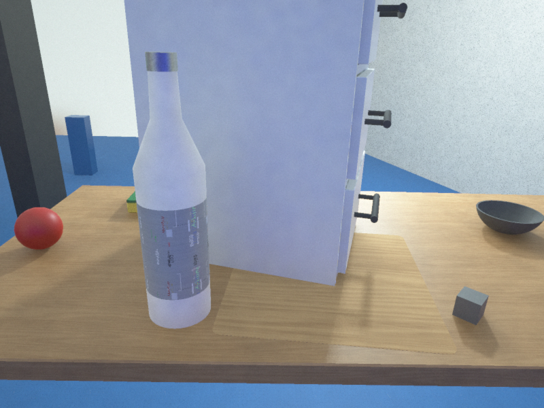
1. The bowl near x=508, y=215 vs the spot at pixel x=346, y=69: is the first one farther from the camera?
yes
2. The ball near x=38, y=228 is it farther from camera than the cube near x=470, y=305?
yes
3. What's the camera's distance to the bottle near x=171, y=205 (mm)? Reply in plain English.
Around 399 mm.
